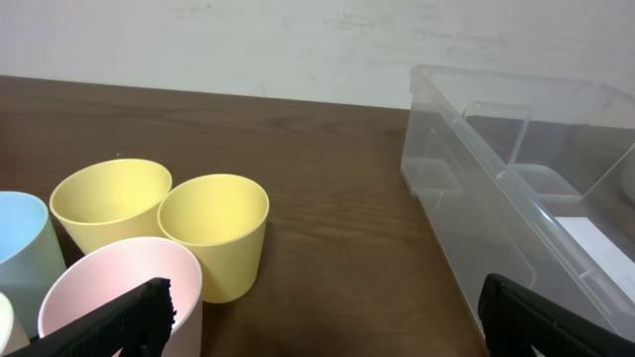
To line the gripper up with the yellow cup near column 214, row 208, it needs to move 0.089 m left.
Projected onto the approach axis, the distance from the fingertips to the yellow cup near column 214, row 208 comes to 0.164 m.
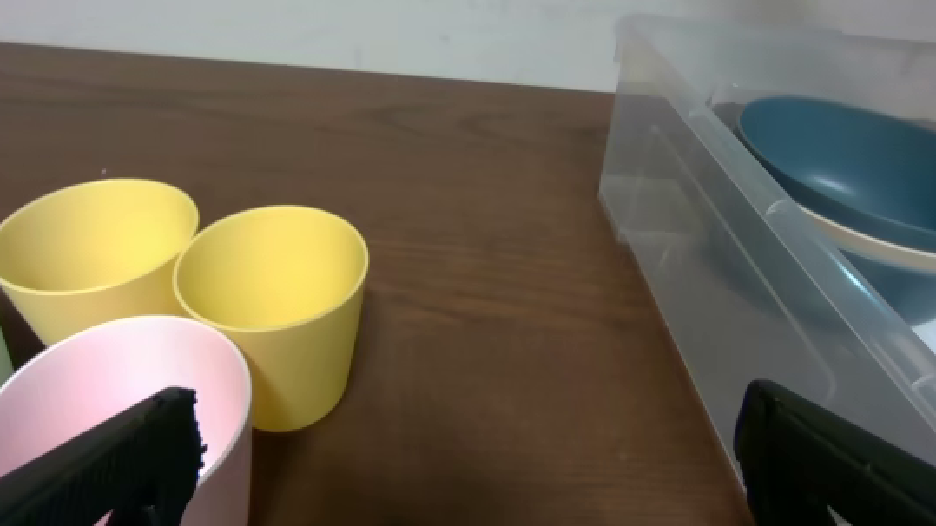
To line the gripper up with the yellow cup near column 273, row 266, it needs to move 0.089 m left.
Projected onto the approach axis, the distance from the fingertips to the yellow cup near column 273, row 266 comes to 0.164 m.
